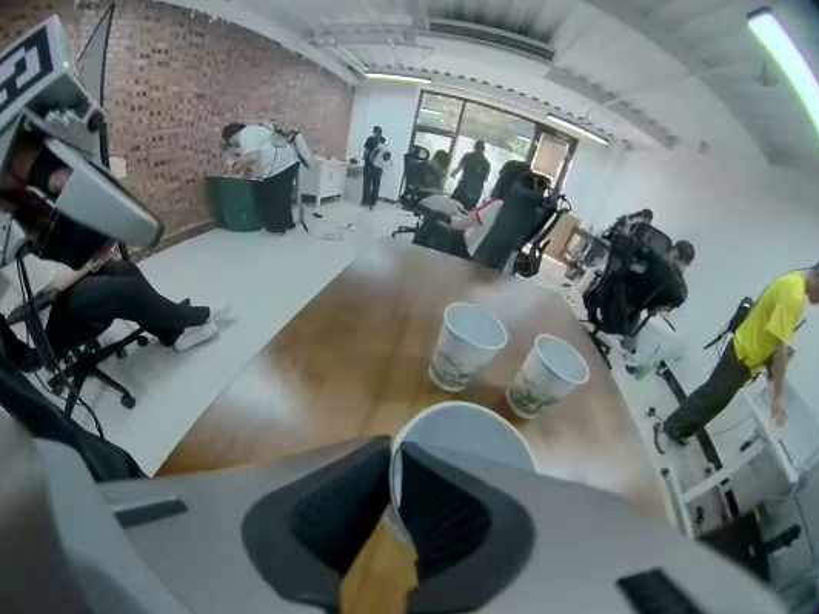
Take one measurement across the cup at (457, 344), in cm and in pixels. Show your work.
Physical span ≈ 5.7 cm
Edge pixels: (441, 328), (480, 365)
Apparent span = √((480 − 441)² + (365 − 328)²) = 54 px
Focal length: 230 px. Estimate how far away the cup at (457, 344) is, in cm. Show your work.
Distance from the camera = focal length × physical span / apparent span = 230 × 5.7 / 54 = 24.3 cm
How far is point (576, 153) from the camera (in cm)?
343.7
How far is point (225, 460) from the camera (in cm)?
16.2
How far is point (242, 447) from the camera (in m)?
0.18
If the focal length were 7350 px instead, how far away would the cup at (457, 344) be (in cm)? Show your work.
Distance from the camera = focal length × physical span / apparent span = 7350 × 5.7 / 54 = 775.8 cm
